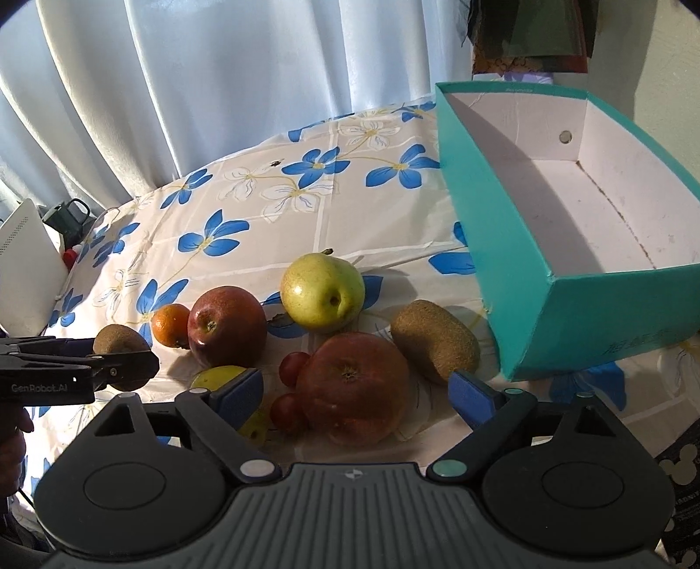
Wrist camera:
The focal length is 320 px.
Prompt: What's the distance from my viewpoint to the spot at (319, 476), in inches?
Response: About 2.1 inches from the camera.

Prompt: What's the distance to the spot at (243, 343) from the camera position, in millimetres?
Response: Roughly 226 millimetres.

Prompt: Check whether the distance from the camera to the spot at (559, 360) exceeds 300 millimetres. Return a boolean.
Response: false

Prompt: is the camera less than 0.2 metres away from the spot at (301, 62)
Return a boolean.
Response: false

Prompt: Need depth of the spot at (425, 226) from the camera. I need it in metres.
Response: The depth is 0.313 metres.

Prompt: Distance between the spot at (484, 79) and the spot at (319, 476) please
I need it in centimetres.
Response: About 50.8 centimetres.

